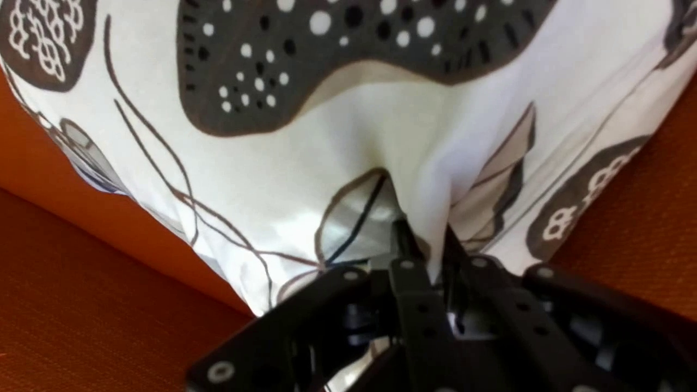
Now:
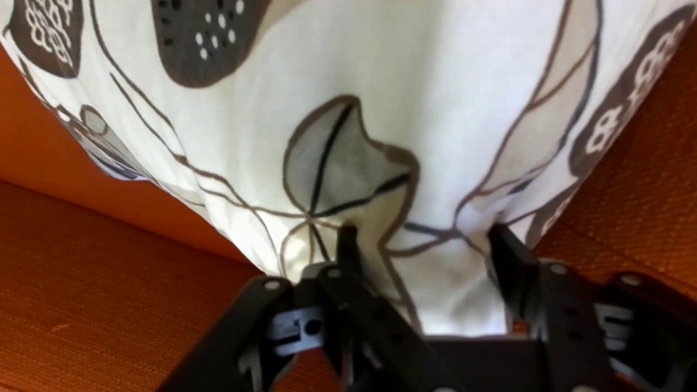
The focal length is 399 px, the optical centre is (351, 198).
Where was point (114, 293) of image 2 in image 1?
[64, 320]
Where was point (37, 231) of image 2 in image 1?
out of view
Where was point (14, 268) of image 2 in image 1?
out of view
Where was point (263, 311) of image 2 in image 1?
on the gripper
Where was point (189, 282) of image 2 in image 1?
[149, 315]
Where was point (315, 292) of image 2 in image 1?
on the gripper
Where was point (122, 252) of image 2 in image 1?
[85, 272]
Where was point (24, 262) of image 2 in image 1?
out of view
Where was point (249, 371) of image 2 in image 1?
on the gripper
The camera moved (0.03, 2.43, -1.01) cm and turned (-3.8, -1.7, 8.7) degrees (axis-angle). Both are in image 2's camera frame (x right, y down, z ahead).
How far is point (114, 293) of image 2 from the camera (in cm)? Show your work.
Match in image 1: (64, 320)
Lens distortion: small
With the camera's turn undone = (64, 320) rotated by (3.8, 1.7, -8.7) degrees = (106, 329)
Shift in y = 329 − 293 = 36 px
Pixels from centre = 329 − 198 = 131 px
Depth = (focal length × move down − pixels from centre × move ahead) / shift = (399 × 2.43 − 131 × (-1.01)) / 36 = (969.57 − (-132.31)) / 36 = 1101.88 / 36 = 30.6 cm
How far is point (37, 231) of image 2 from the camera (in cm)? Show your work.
Match in image 1: out of view, so can't triangulate
Depth by eye ≈ 35.0 cm
